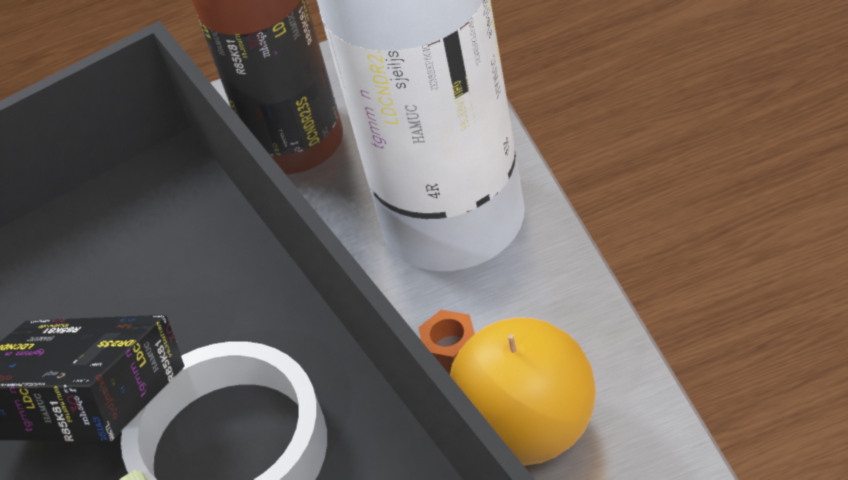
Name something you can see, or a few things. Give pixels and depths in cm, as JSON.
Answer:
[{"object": "box", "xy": [83, 375], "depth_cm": 64.2}]

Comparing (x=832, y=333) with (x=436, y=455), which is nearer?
(x=436, y=455)

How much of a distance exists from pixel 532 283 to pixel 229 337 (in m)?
0.154

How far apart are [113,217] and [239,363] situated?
0.150 metres

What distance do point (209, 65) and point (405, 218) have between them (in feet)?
5.223

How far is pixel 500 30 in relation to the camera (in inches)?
86.56

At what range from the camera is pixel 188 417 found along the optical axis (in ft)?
2.310

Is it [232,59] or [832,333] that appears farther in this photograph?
[832,333]

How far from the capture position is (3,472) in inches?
27.58

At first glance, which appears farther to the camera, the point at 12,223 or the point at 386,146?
the point at 12,223

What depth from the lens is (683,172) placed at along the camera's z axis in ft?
6.401

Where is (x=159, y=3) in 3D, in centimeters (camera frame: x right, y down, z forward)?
(-43.1, -38.5, 237.9)

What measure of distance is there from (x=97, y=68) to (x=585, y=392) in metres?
0.328

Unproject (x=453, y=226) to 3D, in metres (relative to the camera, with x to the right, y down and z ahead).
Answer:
(0.014, -0.007, 0.716)

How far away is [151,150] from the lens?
83.3 cm

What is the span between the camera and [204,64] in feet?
7.412

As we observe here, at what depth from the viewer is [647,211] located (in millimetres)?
1916

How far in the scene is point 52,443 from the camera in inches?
27.84
